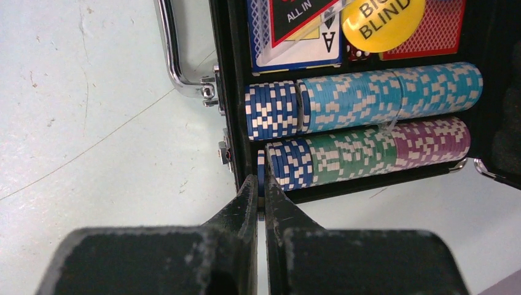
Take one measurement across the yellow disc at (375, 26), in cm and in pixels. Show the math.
Actual size ~ 4.6 cm
Edge pixels: (342, 26), (418, 26)
Apparent size = 418 - 342 = 76 px
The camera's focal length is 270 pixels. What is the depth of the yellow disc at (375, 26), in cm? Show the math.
Distance = focal length * actual size / apparent size = 270 * 4.6 / 76 = 16.3 cm
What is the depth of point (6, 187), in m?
0.199
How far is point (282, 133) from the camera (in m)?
0.182
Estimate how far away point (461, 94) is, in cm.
19.4
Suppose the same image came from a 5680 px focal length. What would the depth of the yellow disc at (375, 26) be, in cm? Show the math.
Distance = focal length * actual size / apparent size = 5680 * 4.6 / 76 = 343.8 cm
